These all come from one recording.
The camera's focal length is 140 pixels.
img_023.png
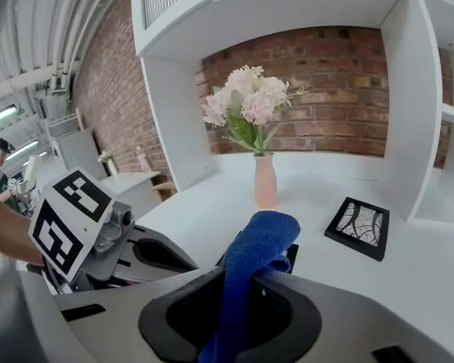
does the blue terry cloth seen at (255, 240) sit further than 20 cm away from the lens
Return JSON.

{"result": false}

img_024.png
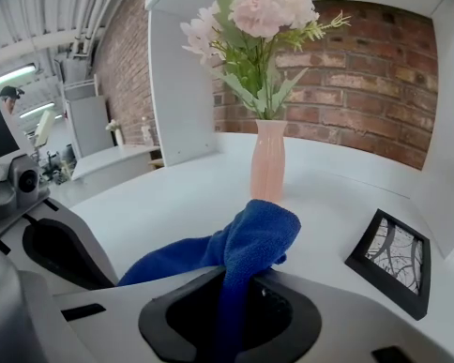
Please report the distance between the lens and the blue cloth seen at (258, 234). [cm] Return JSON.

{"result_cm": 10.0}

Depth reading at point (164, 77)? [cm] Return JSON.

{"result_cm": 36.0}

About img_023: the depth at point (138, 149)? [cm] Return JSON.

{"result_cm": 103.5}

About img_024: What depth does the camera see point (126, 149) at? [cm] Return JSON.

{"result_cm": 110.9}

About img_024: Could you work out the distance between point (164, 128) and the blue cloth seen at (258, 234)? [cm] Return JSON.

{"result_cm": 43.0}

